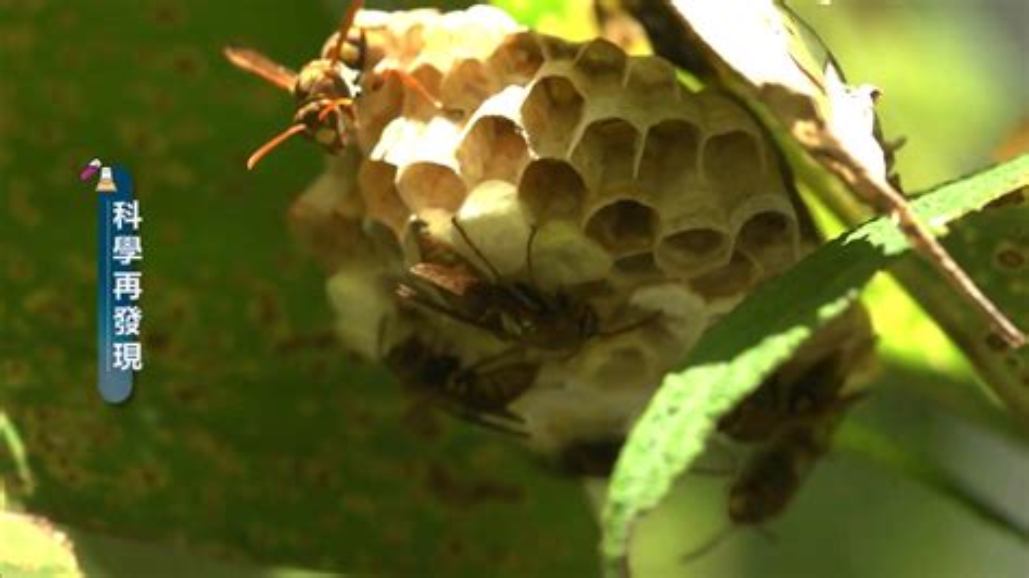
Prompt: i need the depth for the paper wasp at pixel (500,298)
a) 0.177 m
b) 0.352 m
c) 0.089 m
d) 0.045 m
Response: a

